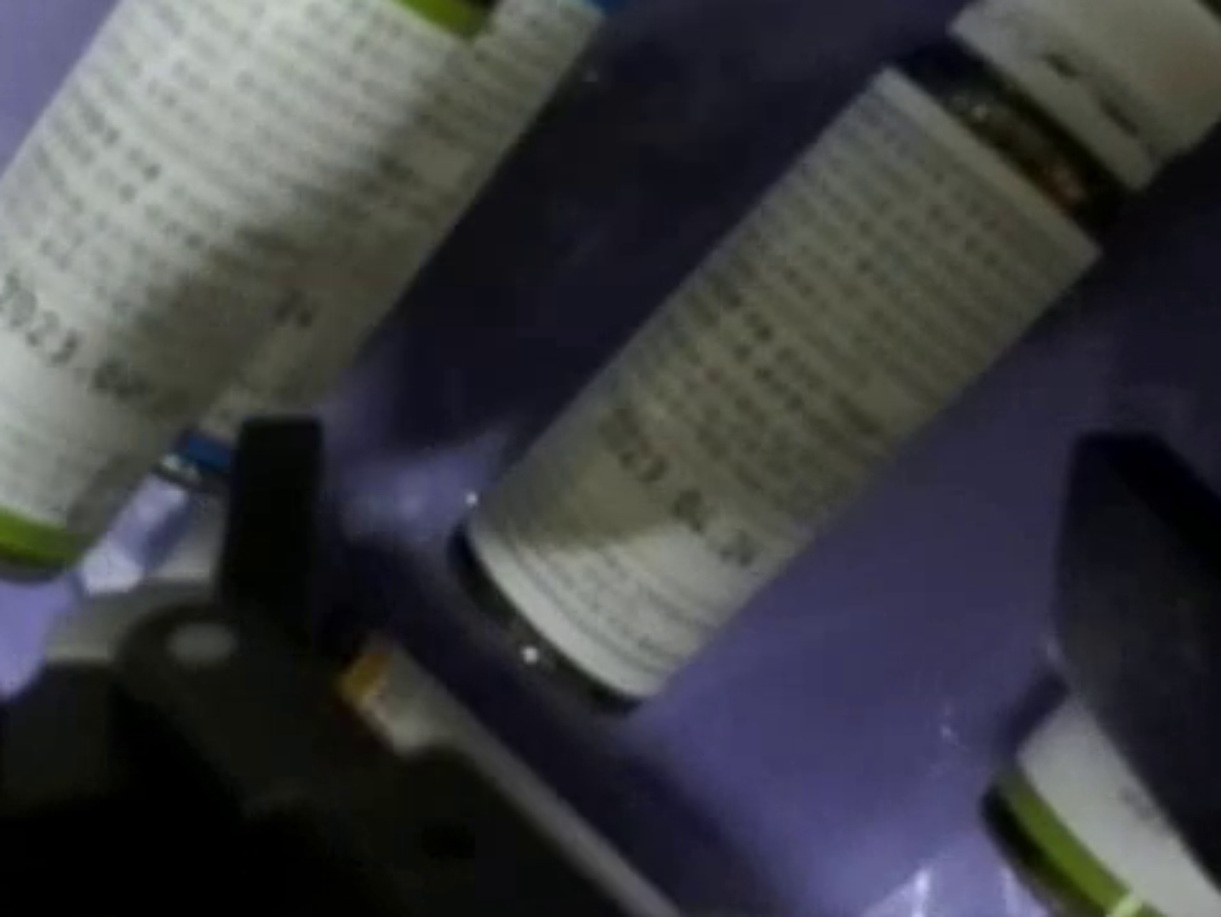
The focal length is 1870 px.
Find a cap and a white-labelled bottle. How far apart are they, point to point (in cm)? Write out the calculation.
Cap: at (1107, 42), depth ≈ 14.5 cm
White-labelled bottle: at (915, 246), depth ≈ 15.0 cm
Gap across the image ≈ 2.1 cm
Depth gap = 15.0 - 14.5 = 0.5 cm
Total distance = sqrt(gap across the image^2 + depth gap^2) = sqrt(2.1^2 + 0.5^2) = 2.2 cm
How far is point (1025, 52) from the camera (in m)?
0.148
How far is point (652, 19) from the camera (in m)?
0.174
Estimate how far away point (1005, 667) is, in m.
0.179
